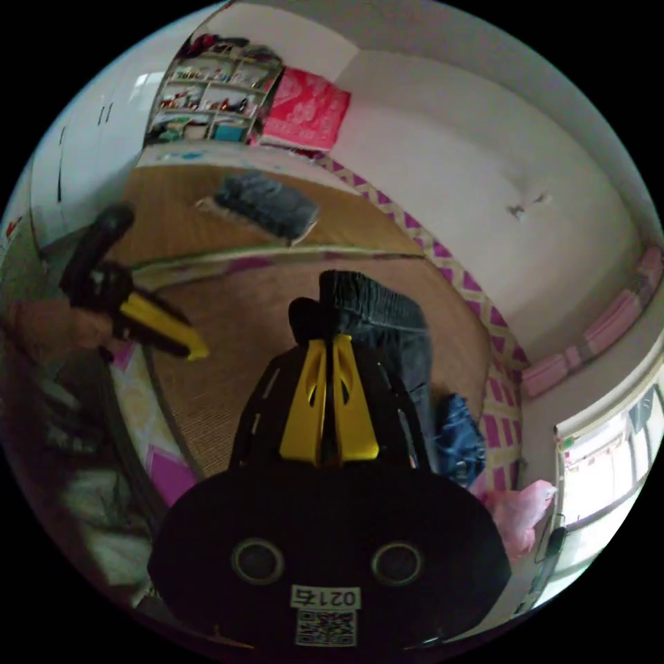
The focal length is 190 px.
What's farther from the viewpoint: point (340, 215) or point (444, 447)?

point (340, 215)

Straight-line distance, point (312, 163) to point (411, 254)?

76.5in

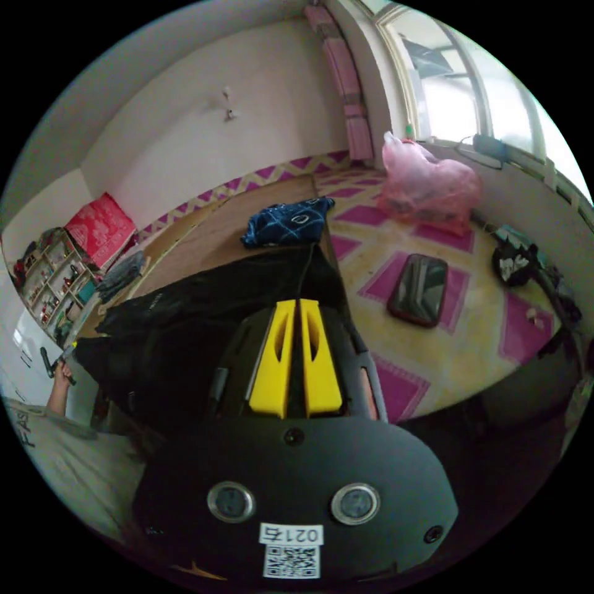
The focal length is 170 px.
What's farther from the viewpoint: point (137, 271) or point (406, 273)?

point (137, 271)

Straight-line distance, point (358, 147) to point (432, 195)?

54.5in

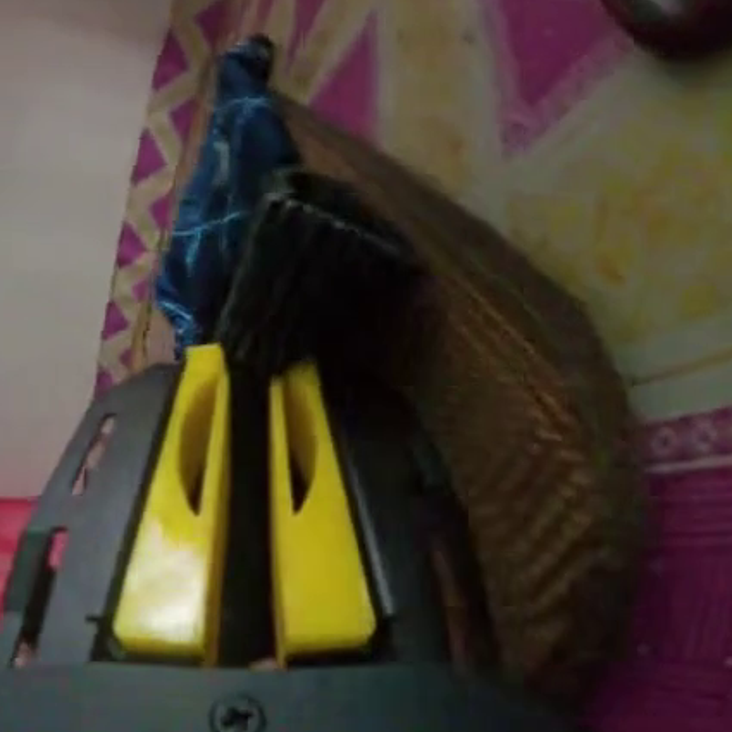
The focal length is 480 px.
What's farther from the viewpoint: point (28, 417) or point (6, 143)?

point (28, 417)

Straight-line distance, point (35, 117) to point (140, 266)?

35.9in

